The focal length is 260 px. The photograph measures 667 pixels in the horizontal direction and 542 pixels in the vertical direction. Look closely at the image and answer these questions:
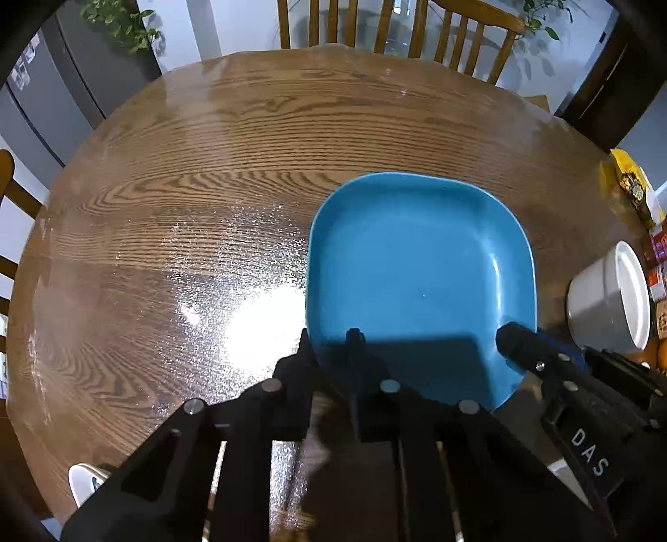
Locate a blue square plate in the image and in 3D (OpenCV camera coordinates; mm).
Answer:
(421,267), at (48, -3, 138)

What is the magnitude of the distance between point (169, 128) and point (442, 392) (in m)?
0.312

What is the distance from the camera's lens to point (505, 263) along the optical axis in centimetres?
13.0

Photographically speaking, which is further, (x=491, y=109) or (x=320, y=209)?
(x=491, y=109)

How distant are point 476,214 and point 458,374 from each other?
0.094m

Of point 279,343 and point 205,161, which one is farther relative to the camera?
point 205,161

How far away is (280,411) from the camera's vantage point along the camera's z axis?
70 millimetres

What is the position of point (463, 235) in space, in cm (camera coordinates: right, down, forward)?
(7.9, -2.2, 14.2)

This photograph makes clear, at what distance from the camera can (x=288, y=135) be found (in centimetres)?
17.8

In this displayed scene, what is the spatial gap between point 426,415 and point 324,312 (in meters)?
0.076

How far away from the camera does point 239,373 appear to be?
0.396ft

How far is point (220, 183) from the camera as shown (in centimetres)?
16.1

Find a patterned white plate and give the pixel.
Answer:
[83, 479]

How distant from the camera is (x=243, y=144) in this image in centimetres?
17.5

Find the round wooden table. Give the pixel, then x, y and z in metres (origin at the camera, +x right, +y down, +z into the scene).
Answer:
(166, 199), at (-0.126, -0.054, 0.156)

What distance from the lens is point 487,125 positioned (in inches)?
8.04

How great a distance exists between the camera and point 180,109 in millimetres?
197

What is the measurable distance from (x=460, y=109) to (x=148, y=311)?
1.085 feet

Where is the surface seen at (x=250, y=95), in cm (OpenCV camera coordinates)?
(-8.4, -17.6, 20.0)

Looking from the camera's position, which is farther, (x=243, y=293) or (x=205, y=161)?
(x=205, y=161)
